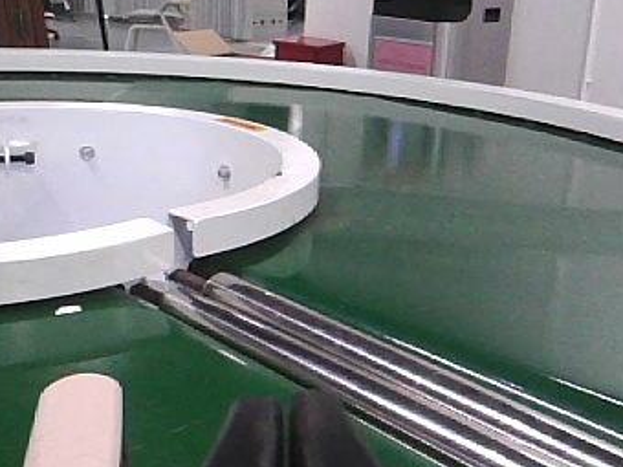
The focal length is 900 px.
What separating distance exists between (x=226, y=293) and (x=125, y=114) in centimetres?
53.2

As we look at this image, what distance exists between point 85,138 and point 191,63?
0.61m

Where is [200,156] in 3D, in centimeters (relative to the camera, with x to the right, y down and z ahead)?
(-13.5, -9.4, 109.9)

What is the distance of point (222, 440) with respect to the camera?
0.10 m

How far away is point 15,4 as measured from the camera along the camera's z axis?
199.1cm

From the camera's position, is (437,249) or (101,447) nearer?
(101,447)

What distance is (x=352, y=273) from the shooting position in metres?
0.73

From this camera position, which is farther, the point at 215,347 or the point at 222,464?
the point at 215,347

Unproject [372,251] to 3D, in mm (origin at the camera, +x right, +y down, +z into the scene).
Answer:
(53, 16, 783)

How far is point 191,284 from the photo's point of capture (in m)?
0.68

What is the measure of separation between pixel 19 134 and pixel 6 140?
0.02 meters

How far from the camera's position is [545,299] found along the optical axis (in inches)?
27.34

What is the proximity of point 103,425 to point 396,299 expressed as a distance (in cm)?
34.1

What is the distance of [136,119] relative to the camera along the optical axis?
1.13 m

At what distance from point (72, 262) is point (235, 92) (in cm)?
94.9

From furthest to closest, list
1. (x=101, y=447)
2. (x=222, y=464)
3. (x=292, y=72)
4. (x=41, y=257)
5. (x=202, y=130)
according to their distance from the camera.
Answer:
(x=292, y=72)
(x=202, y=130)
(x=41, y=257)
(x=101, y=447)
(x=222, y=464)

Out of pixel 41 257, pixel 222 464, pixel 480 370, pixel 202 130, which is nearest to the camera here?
pixel 222 464

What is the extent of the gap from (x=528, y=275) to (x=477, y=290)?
0.06 metres

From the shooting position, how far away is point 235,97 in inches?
58.64

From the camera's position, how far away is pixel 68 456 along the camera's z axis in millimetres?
355

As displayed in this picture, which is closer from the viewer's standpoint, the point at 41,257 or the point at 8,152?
the point at 41,257

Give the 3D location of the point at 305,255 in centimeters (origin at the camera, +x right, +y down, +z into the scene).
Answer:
(-0.5, 1.9, 76.7)

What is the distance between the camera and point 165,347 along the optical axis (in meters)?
0.58
